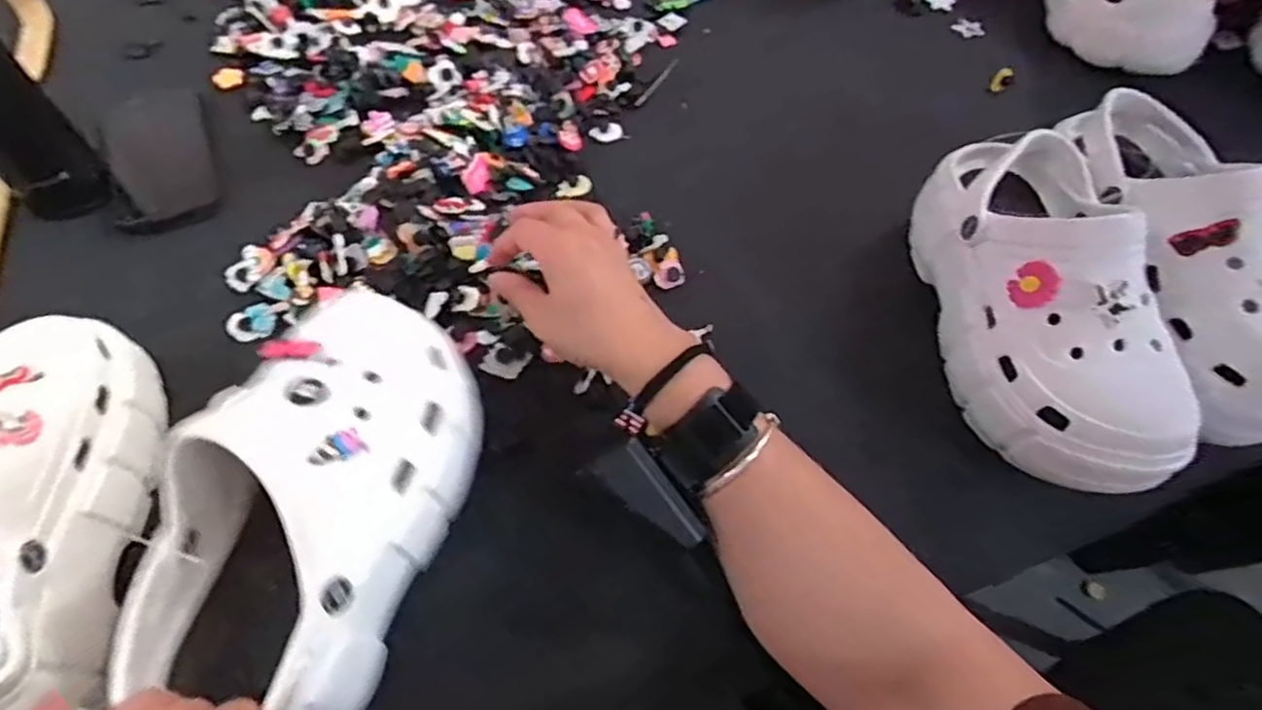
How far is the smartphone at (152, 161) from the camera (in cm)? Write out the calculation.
Edge pixels: (148, 91), (175, 227)
Physical span across the line of sight: about 11.8 cm
Span in pixels = sqrt((175 - 148)^2 + (227 - 91)^2) = 139 px
Focal length: about 690 px
Distance from the camera = focal length * physical span / span in pixels = 690 * 11.8 / 139 = 58.6 cm
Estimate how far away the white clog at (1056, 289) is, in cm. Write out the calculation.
Edge pixels: (997, 140), (1099, 494)
Physical span across the line of sight: about 23.9 cm
Span in pixels = sqrt((1099 - 997)^2 + (494 - 140)^2) = 368 px
Distance from the camera = focal length * physical span / span in pixels = 690 * 23.9 / 368 = 44.8 cm
